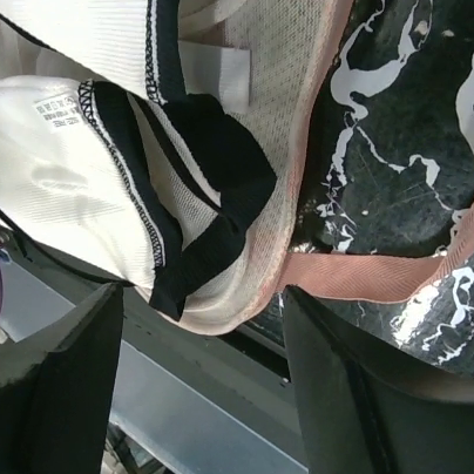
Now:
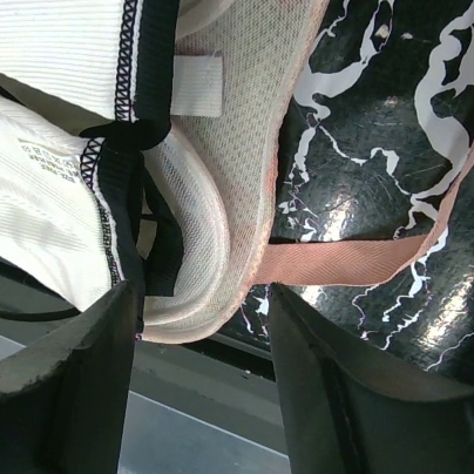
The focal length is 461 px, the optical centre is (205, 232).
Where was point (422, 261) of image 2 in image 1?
[465, 287]
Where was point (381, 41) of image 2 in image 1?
[421, 38]
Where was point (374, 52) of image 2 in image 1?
[413, 49]
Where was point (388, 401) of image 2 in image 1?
on the gripper
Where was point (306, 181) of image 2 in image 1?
[344, 184]
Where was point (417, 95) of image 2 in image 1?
[458, 100]
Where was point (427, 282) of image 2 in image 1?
[471, 312]
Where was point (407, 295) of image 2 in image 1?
[449, 324]
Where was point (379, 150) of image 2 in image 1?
[418, 158]
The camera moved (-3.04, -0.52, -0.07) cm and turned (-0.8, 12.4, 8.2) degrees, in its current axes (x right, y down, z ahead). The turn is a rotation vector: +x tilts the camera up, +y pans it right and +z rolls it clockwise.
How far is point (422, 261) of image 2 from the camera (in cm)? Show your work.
In image 1: (465, 287)
Lens distortion: small
Without the rotation = (465, 287) rotated by (0.8, -12.4, -8.2) degrees = (350, 248)
Disparity in x = 350 - 422 = -72 px
Pixels from centre = 350 - 205 = 145 px
Depth = (focal length * move right - pixels from centre * move ahead) / disparity = (461 * (-3.04) - 145 * (-0.07)) / (-72) = (-1401.44 - (-10.15)) / (-72) = -1391.29 / (-72) = 19.3 cm
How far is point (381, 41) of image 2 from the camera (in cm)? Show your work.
In image 1: (421, 38)
Lens distortion: small
Without the rotation = (421, 38) rotated by (0.8, -12.4, -8.2) degrees = (283, 23)
Disparity in x = 283 - 381 = -98 px
Pixels from centre = 283 - 205 = 78 px
Depth = (focal length * move right - pixels from centre * move ahead) / disparity = (461 * (-3.04) - 78 * (-0.07)) / (-98) = (-1401.44 - (-5.46)) / (-98) = -1395.98 / (-98) = 14.2 cm
